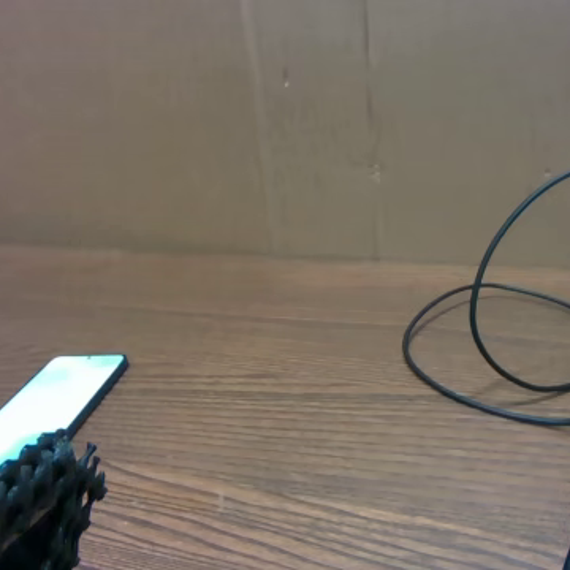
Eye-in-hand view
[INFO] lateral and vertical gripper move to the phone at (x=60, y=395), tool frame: left: 10in, down: 7in
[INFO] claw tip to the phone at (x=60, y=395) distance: 16in
